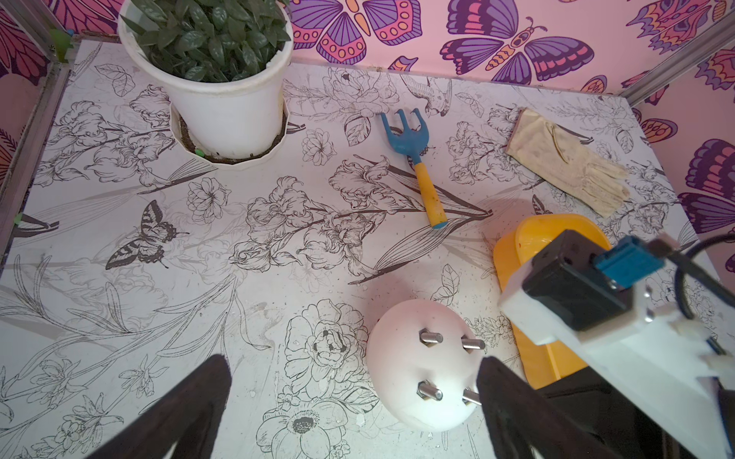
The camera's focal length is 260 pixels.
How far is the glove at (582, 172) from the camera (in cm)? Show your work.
Physical span ≈ 24.9 cm
Edges: (514, 129), (625, 199)
Apparent span = √((625 − 514)² + (199 − 129)²) = 131 px
Distance from the camera = focal length × physical span / apparent span = 260 × 24.9 / 131 = 49.4 cm
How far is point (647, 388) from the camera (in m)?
0.109
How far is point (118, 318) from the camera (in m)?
0.290
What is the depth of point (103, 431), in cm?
25.7
